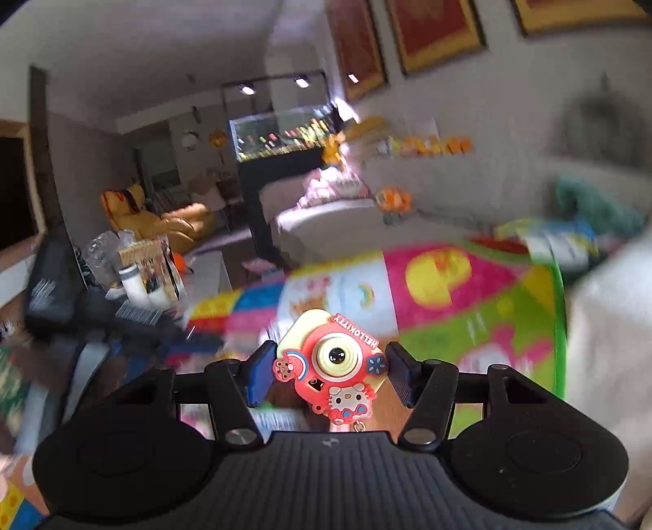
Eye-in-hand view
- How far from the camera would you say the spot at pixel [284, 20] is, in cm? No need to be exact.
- 230 cm
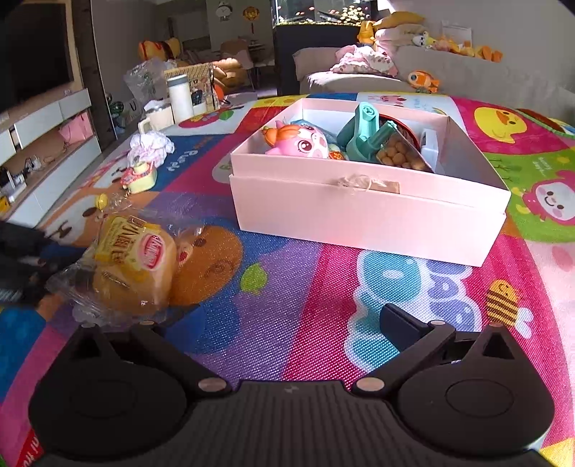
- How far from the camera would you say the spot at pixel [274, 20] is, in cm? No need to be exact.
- 179 cm
